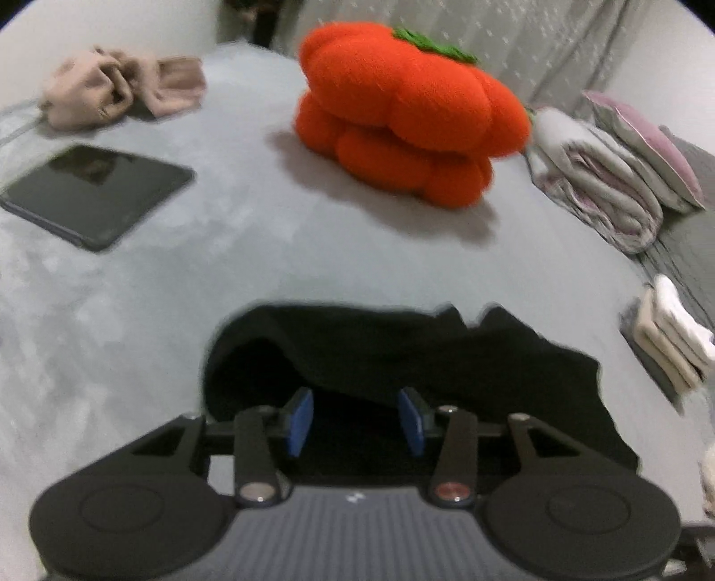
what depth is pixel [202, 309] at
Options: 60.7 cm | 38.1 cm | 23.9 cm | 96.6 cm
23.9 cm
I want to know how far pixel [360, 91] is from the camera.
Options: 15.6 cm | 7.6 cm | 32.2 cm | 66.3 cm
32.2 cm
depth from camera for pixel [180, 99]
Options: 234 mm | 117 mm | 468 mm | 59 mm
468 mm
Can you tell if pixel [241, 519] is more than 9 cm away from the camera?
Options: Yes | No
No
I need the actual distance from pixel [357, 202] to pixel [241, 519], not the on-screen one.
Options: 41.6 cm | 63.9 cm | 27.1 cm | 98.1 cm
41.6 cm
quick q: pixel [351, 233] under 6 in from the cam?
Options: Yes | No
No
